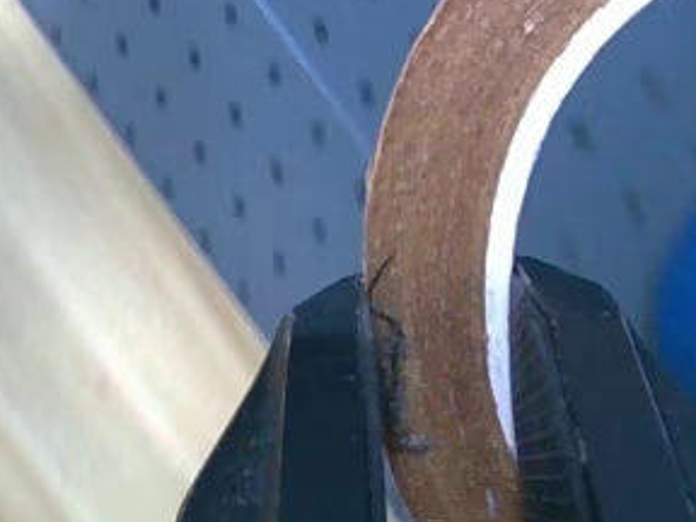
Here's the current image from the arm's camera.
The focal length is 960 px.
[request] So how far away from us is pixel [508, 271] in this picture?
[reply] 9.3 cm
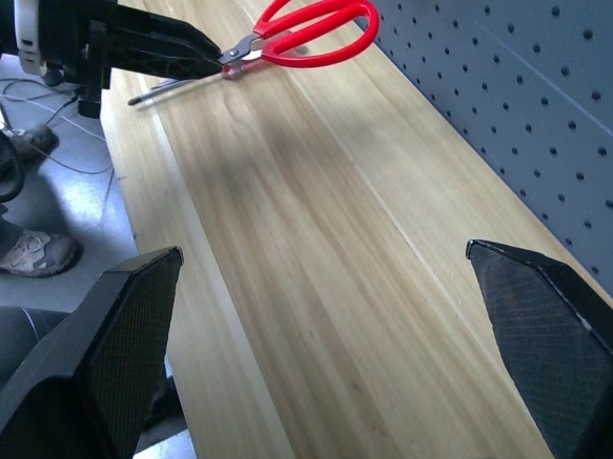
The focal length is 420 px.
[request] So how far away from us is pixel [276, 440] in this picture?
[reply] 25.0 cm
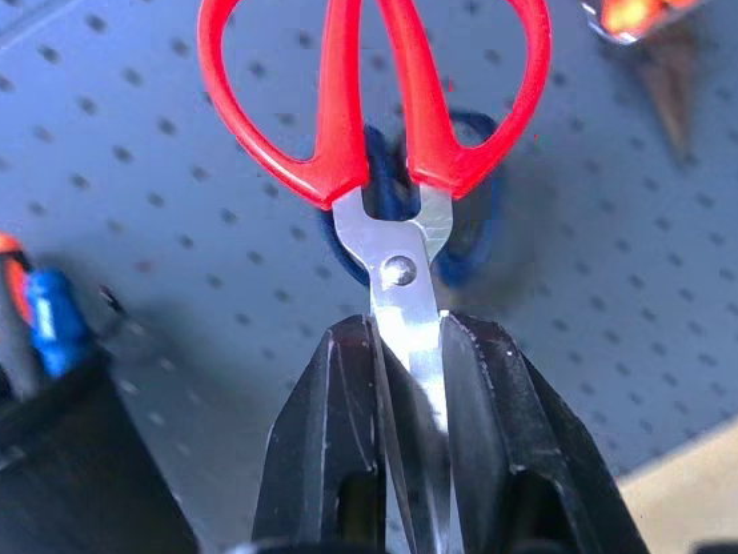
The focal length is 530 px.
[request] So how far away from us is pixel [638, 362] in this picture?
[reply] 30.5 cm
